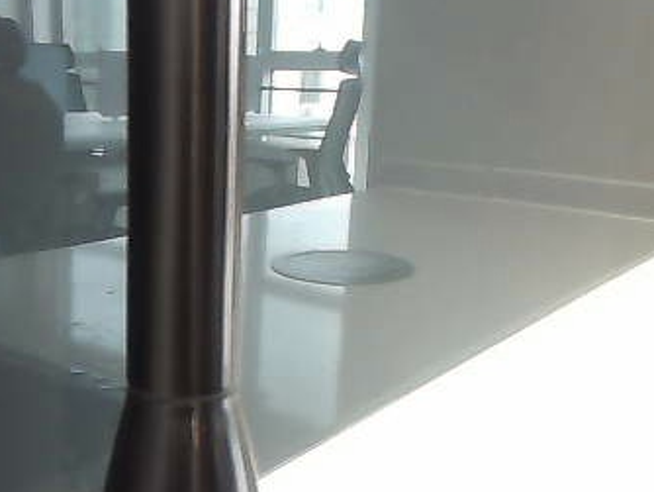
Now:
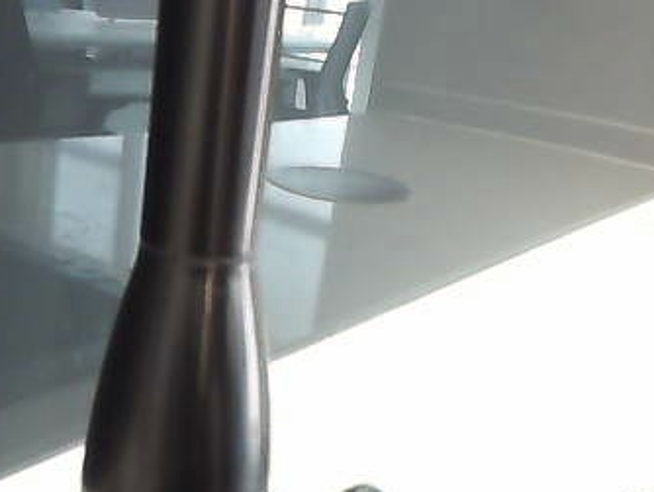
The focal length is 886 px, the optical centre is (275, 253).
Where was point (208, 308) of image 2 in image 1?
[196, 445]
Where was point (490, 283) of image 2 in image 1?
[494, 361]
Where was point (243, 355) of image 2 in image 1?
[233, 486]
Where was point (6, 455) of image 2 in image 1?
out of view
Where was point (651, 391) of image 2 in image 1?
out of view
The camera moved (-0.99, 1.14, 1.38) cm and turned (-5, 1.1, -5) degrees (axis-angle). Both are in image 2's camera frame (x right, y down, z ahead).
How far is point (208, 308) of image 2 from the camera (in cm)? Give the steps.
In image 1: (196, 445)
Lens distortion: small
Corrected for the turn = (196, 445) rotated by (5, -1.1, 5) degrees = (167, 358)
Disparity in y = 358 - 308 = 50 px
Pixels from centre = 358 - 253 = 105 px
Depth = (focal length * move down - pixels from centre * move ahead) / disparity = (886 * 1.14 - 105 * 1.38) / 50 = (1010.04 - 144.9) / 50 = 865.14 / 50 = 17.3 cm
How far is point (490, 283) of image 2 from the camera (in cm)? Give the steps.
In image 1: (494, 361)
Lens distortion: small
Corrected for the turn = (494, 361) rotated by (5, -1.1, 5) degrees = (468, 301)
Disparity in x = 468 - 490 = -22 px
Pixels from centre = 468 - 275 = 193 px
Depth = (focal length * move right - pixels from centre * move ahead) / disparity = (886 * (-0.99) - 193 * 1.38) / (-22) = (-877.14 - 266.34) / (-22) = -1143.48 / (-22) = 52.0 cm
